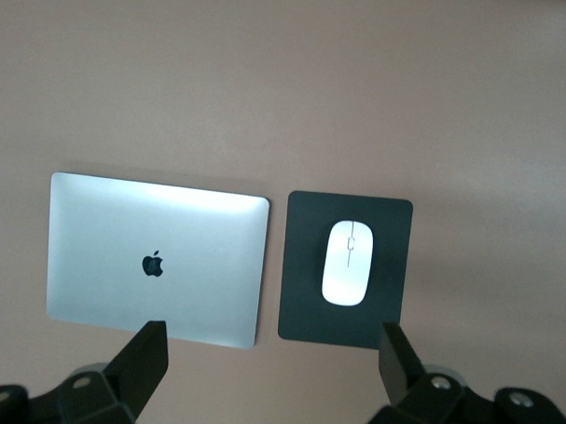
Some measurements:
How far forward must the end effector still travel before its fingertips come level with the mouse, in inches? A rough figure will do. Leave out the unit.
12
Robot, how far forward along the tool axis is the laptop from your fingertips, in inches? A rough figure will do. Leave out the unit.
13
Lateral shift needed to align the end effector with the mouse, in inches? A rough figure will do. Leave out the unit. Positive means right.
3
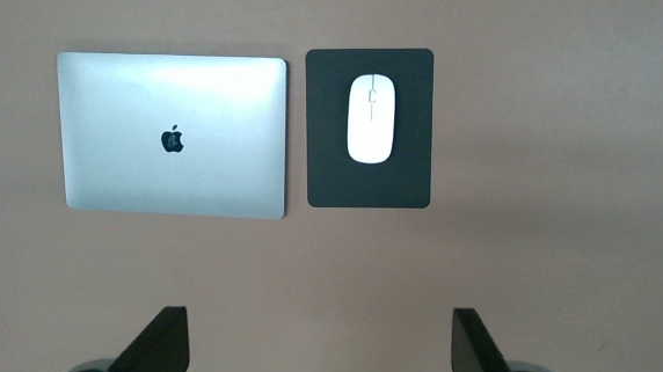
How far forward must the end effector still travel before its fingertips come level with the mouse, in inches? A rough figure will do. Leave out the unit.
16
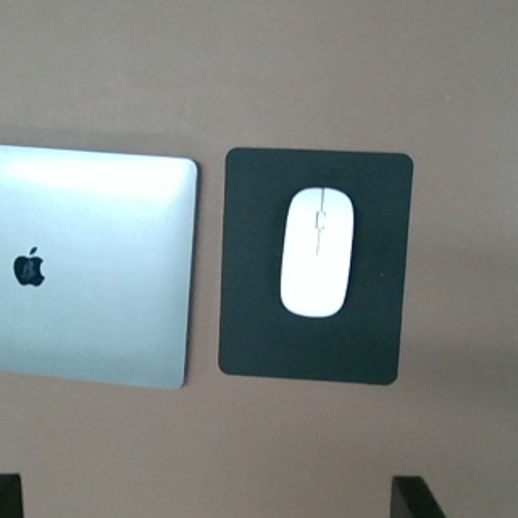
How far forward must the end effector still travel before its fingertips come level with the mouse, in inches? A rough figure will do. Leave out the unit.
15
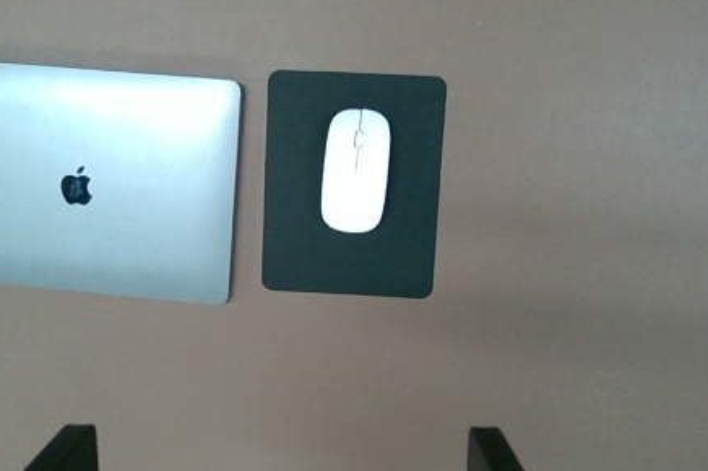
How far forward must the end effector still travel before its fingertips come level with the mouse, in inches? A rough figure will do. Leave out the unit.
16
